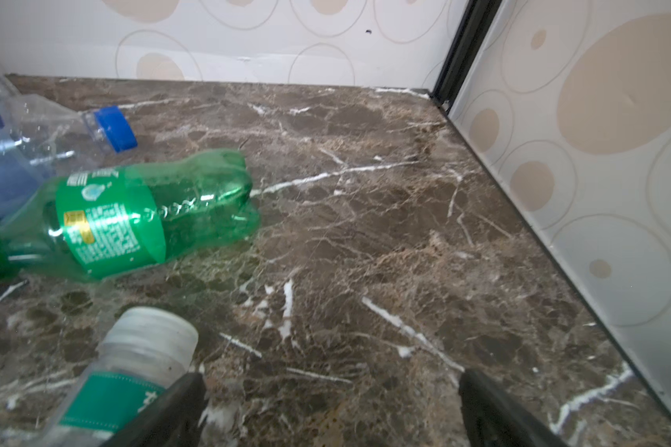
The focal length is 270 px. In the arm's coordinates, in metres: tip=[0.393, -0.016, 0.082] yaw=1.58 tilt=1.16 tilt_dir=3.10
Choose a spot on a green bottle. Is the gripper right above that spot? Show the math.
Green bottle: at (108, 222)
Going straight down, the gripper lands at: (316, 414)
Gap right in the picture: about -0.116 m
Gap up in the picture: about 0.074 m
Picture right, in the arm's axes = (cos(yaw), sin(yaw)) = (cos(1.58), sin(1.58)) = (-0.009, 1.000)
Picture up, in the arm's axes = (-sin(yaw), cos(yaw)) = (-1.000, -0.009)
Move = gap right * picture right + gap up * picture up = -0.116 * (-0.009, 1.000) + 0.074 * (-1.000, -0.009) = (-0.073, -0.117) m
Goal = tip + move = (0.393, -0.016) + (-0.073, -0.117) = (0.320, -0.133) m
Length of the move = sqrt((-0.073)^2 + (-0.117)^2) = 0.138 m
Lined up (within 0.02 m)? 0.138 >= 0.02, so no
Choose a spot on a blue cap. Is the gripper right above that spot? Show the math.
Blue cap: at (110, 119)
Going straight down, the gripper lands at: (316, 414)
Gap right in the picture: about -0.167 m
Gap up in the picture: about 0.175 m
Picture right, in the arm's axes = (cos(yaw), sin(yaw)) = (cos(1.58), sin(1.58)) = (-0.009, 1.000)
Picture up, in the arm's axes = (-sin(yaw), cos(yaw)) = (-1.000, -0.009)
Move = gap right * picture right + gap up * picture up = -0.167 * (-0.009, 1.000) + 0.175 * (-1.000, -0.009) = (-0.173, -0.169) m
Goal = tip + move = (0.393, -0.016) + (-0.173, -0.169) = (0.220, -0.185) m
Length of the move = sqrt((-0.173)^2 + (-0.169)^2) = 0.242 m
Lined up (within 0.02 m)? 0.242 >= 0.02, so no
